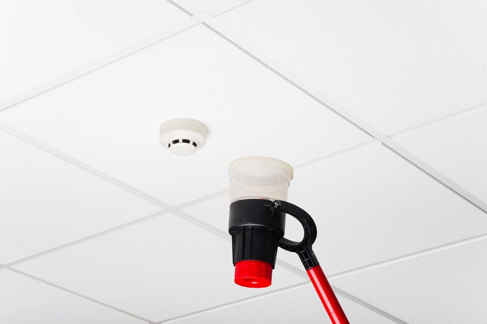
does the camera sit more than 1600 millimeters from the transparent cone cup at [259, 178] yep
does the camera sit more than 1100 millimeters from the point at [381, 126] yep
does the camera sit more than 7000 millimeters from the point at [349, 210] nope
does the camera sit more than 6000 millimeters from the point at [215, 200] nope
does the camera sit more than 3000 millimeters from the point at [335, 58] nope
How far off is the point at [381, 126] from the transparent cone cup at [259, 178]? That's roughly 610 millimeters.
